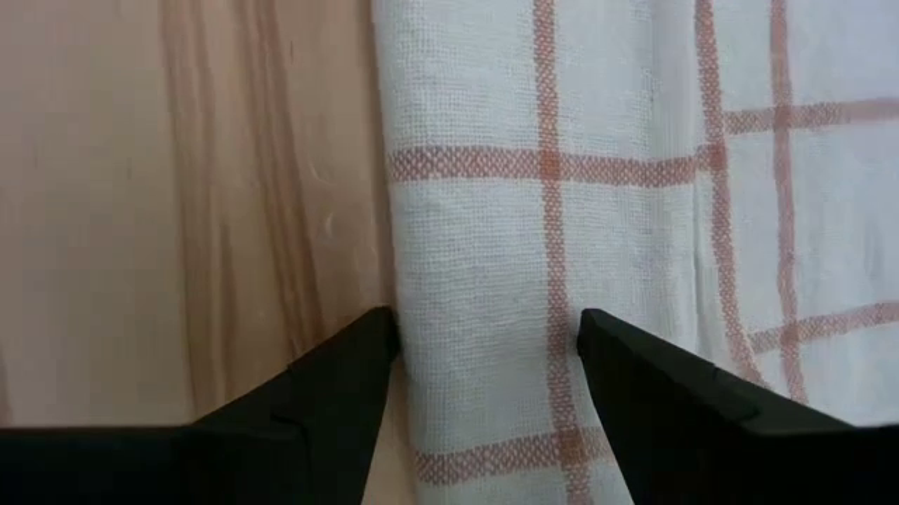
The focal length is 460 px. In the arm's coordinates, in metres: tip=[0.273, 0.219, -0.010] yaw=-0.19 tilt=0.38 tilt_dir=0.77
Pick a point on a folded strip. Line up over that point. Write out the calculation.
Folded strip: pixel (563, 167)
Spot straight below the gripper: (491, 331)
Offset right in the picture ≈ 0.017 m
Offset up in the picture ≈ 0.039 m
Picture right, in the arm's axes = (cos(yaw), sin(yaw)) = (cos(-0.19), sin(-0.19)) = (0.982, -0.189)
Picture up, in the arm's axes = (-sin(yaw), cos(yaw)) = (0.189, 0.982)
Move = offset right × picture right + offset up × picture up = 0.017 × (0.982, -0.189) + 0.039 × (0.189, 0.982) = (0.024, 0.035) m
Goal = tip + move = (0.273, 0.219) + (0.024, 0.035) = (0.297, 0.254) m
Length of the move = √(0.024² + 0.035²) = 0.042 m
Already lined up (within 0.02 m)? 0.042 ≥ 0.02, so no
